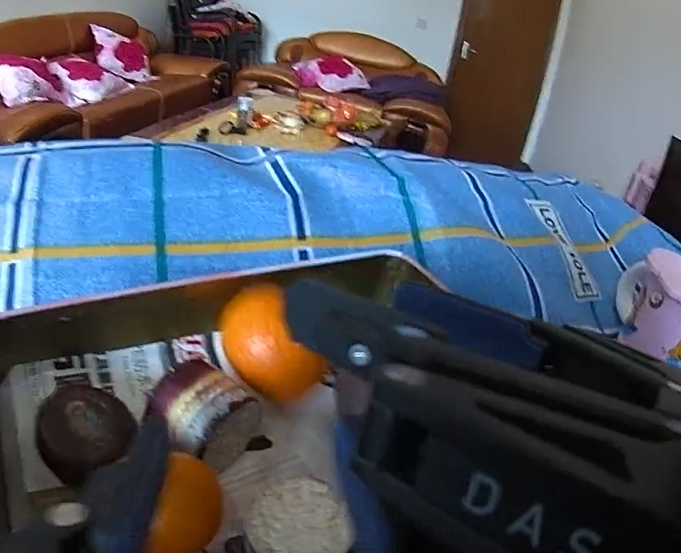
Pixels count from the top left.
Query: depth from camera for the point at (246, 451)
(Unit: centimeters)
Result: It's about 16 centimeters away.
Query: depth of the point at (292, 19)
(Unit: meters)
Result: 3.60 meters from the camera.
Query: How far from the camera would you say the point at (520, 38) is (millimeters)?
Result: 3454 millimeters, roughly.
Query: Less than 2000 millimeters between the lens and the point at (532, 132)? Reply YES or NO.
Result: NO
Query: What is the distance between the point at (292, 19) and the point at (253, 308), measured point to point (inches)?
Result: Best guess: 164 inches.
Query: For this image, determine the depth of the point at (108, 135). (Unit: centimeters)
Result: 187 centimeters, roughly.
